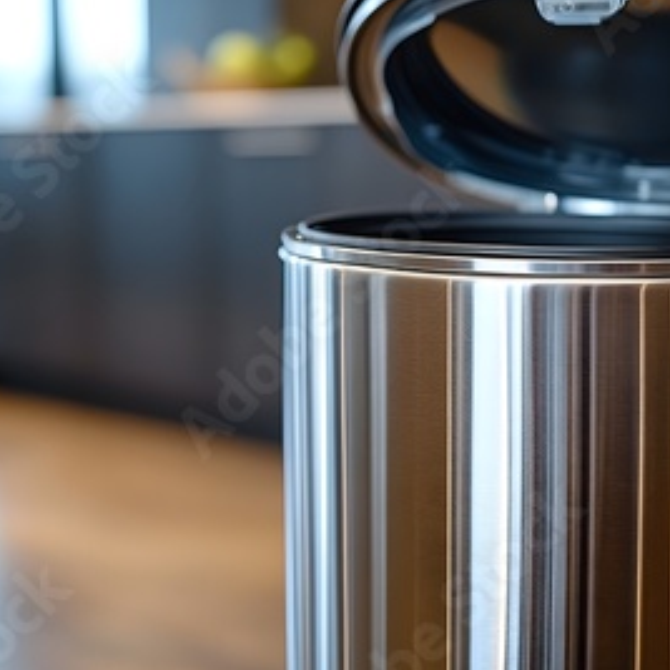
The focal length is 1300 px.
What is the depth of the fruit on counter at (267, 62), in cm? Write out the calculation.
Opposite edges: (205, 58), (317, 58)
Actual size ~ 32.8 cm
Apparent size = 317 - 205 = 112 px
Depth = focal length * actual size / apparent size = 1300 * 32.8 / 112 = 380.7 cm
